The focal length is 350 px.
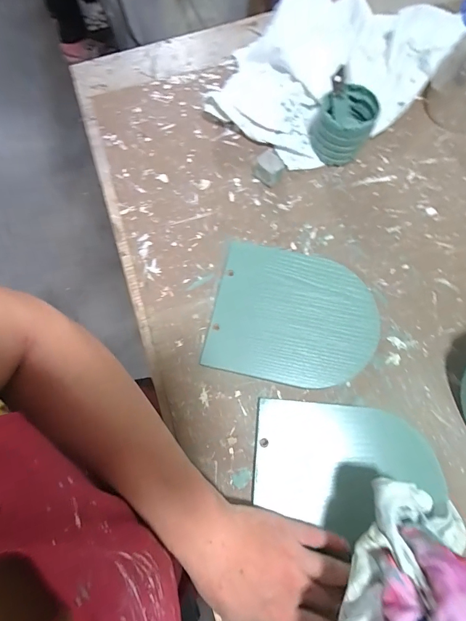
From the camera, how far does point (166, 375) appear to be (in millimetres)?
373

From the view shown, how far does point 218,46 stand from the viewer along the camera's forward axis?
523mm

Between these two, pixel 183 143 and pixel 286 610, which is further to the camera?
pixel 183 143

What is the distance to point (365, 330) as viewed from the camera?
0.369 m

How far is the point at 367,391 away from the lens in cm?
36.3

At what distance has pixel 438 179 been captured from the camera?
441mm

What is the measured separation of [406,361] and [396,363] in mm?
11

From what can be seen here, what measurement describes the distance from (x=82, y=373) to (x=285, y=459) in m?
0.206

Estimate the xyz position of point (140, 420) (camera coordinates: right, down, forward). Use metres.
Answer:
(-0.067, 0.080, 0.258)

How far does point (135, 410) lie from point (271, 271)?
0.217 metres

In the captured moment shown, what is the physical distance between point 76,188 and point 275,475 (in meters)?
1.673

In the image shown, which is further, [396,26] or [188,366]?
[396,26]

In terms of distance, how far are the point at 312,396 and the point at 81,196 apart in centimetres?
160.5

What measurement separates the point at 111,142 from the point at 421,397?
487 millimetres

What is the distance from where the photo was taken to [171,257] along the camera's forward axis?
417 millimetres

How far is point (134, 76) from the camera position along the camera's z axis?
51.8 centimetres

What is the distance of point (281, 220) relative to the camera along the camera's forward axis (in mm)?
427

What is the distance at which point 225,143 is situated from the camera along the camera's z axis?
1.532ft

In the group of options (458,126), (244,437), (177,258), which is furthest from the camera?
(458,126)

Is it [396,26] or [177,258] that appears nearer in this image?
[177,258]

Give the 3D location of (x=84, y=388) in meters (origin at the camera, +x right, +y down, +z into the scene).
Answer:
(-0.099, 0.052, 0.238)

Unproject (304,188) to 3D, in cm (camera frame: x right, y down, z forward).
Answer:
(8.8, -15.2, 44.0)

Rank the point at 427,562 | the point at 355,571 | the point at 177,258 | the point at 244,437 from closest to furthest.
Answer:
the point at 427,562
the point at 355,571
the point at 244,437
the point at 177,258
